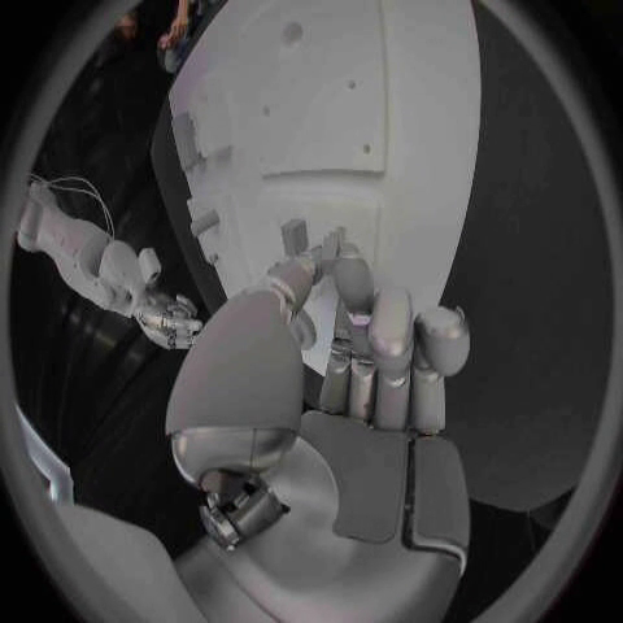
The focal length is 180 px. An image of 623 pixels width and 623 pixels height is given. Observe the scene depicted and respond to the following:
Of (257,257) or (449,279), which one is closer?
(449,279)

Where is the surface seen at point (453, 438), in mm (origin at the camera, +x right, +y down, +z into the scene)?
(193, 141, 171)

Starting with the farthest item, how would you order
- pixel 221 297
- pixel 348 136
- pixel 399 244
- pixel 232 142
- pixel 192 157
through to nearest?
pixel 221 297
pixel 192 157
pixel 232 142
pixel 399 244
pixel 348 136

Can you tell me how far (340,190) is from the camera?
0.385 ft

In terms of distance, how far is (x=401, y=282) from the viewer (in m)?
0.125

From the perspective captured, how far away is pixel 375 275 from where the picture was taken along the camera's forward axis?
0.136m

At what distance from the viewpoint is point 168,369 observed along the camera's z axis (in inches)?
40.70

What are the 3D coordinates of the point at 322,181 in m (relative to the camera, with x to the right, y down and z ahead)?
(0.007, -0.080, 0.121)

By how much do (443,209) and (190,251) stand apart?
55.6 cm

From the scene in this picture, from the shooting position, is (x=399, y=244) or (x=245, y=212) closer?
(x=399, y=244)

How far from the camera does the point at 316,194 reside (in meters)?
0.128

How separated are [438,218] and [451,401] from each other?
163 mm

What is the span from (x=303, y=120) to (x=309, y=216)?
0.195 feet

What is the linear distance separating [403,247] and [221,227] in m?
0.225

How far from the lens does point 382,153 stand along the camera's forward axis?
0.272 feet

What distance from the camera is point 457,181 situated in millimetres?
70

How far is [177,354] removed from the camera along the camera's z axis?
3.513 feet

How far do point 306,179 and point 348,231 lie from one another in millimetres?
50

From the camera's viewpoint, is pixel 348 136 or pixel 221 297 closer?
pixel 348 136

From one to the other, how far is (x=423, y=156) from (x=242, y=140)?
16.4 centimetres

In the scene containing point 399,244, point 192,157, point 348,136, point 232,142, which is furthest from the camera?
point 192,157

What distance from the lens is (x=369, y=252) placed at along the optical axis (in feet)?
0.394

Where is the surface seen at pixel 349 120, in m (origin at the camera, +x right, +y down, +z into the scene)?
(0.022, -0.092, 0.082)
